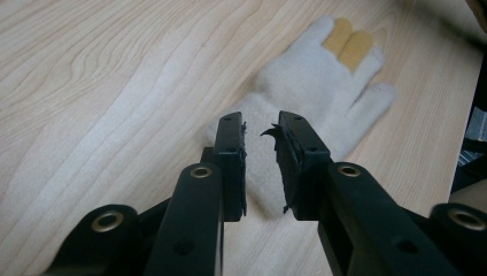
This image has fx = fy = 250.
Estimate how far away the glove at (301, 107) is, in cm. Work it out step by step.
True size ≈ 9.0 cm
Endpoints: (264, 67), (345, 155)
Size in pixels = √((345 − 264)² + (155 − 67)²) = 120 px
Depth = focal length × true size ÷ size in pixels = 250 × 9.0 ÷ 120 = 18.8 cm
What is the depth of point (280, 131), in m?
0.108
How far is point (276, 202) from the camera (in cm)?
15.2
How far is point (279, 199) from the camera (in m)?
0.153
